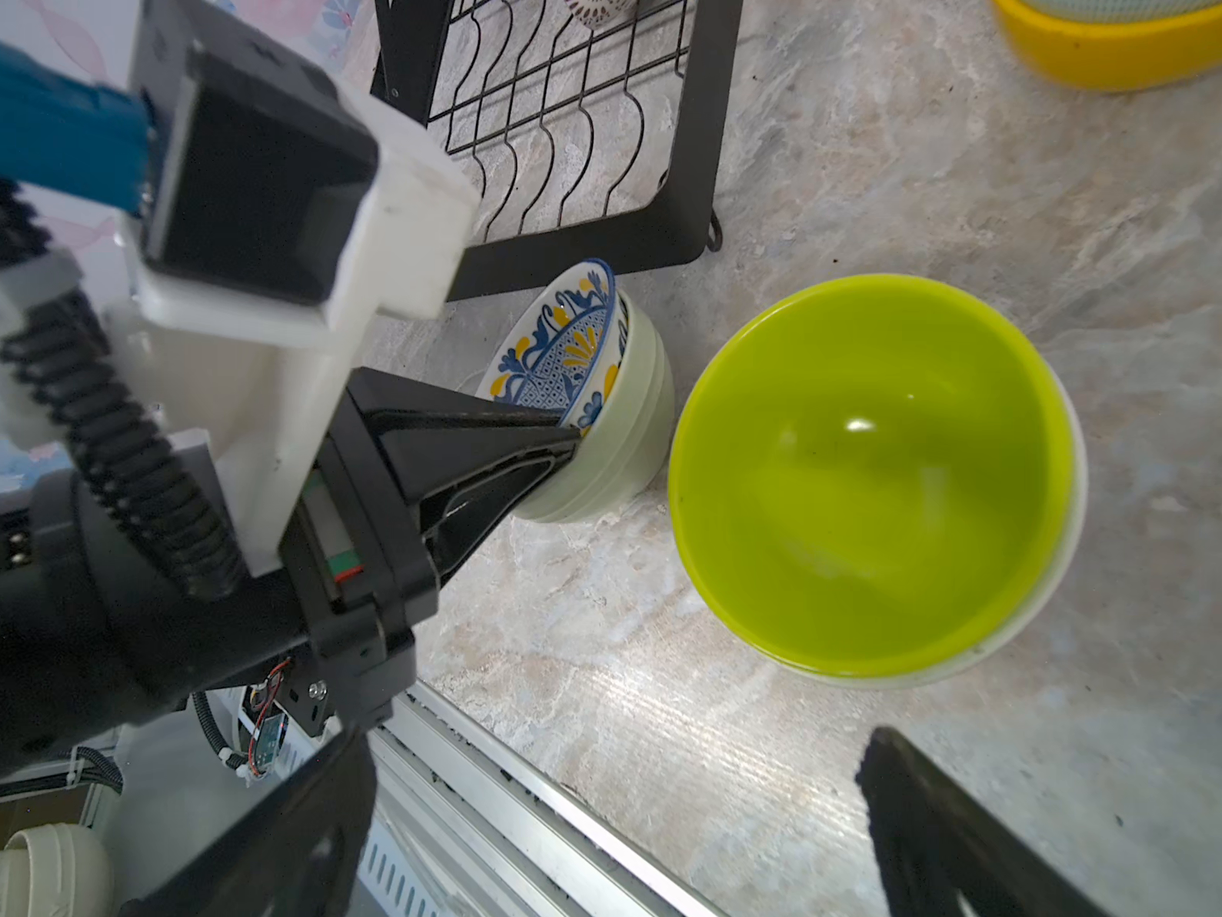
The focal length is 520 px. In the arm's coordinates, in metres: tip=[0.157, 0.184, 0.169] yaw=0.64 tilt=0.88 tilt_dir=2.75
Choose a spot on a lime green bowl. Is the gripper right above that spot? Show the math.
Lime green bowl: at (879, 488)
Where the gripper would land: (823, 672)
Gap right in the picture ≈ 0.034 m
Gap up in the picture ≈ 0.066 m
Picture right, in the arm's axes = (cos(yaw), sin(yaw)) = (cos(0.64), sin(0.64)) = (0.802, 0.597)
Picture up, in the arm's axes = (-sin(yaw), cos(yaw)) = (-0.597, 0.802)
Move = gap right · picture right + gap up · picture up = 0.034 · (0.802, 0.597) + 0.066 · (-0.597, 0.802) = (-0.012, 0.073) m
New position = tip + move = (0.157, 0.184) + (-0.012, 0.073) = (0.145, 0.257) m
Distance to move = √((-0.012)² + 0.073²) = 0.074 m
Lined up (within 0.02 m)? 0.074 ≥ 0.02, so no
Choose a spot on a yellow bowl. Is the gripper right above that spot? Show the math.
Yellow bowl: at (1094, 55)
Where the gripper would land: (823, 672)
Gap right in the picture ≈ 0.116 m
Gap up in the picture ≈ 0.193 m
Picture right, in the arm's axes = (cos(yaw), sin(yaw)) = (cos(0.64), sin(0.64)) = (0.802, 0.597)
Picture up, in the arm's axes = (-sin(yaw), cos(yaw)) = (-0.597, 0.802)
Move = gap right · picture right + gap up · picture up = 0.116 · (0.802, 0.597) + 0.193 · (-0.597, 0.802) = (-0.022, 0.224) m
New position = tip + move = (0.157, 0.184) + (-0.022, 0.224) = (0.135, 0.408) m
Distance to move = √((-0.022)² + 0.224²) = 0.225 m
Lined up (within 0.02 m)? 0.225 ≥ 0.02, so no
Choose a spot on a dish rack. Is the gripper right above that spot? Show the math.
Dish rack: at (576, 117)
Where the gripper would land: (823, 672)
Gap right in the picture ≈ -0.137 m
Gap up in the picture ≈ 0.345 m
Picture right, in the arm's axes = (cos(yaw), sin(yaw)) = (cos(0.64), sin(0.64)) = (0.802, 0.597)
Picture up, in the arm's axes = (-sin(yaw), cos(yaw)) = (-0.597, 0.802)
Move = gap right · picture right + gap up · picture up = -0.137 · (0.802, 0.597) + 0.345 · (-0.597, 0.802) = (-0.316, 0.195) m
New position = tip + move = (0.157, 0.184) + (-0.316, 0.195) = (-0.159, 0.379) m
Distance to move = √((-0.316)² + 0.195²) = 0.371 m
Lined up (within 0.02 m)? 0.371 ≥ 0.02, so no
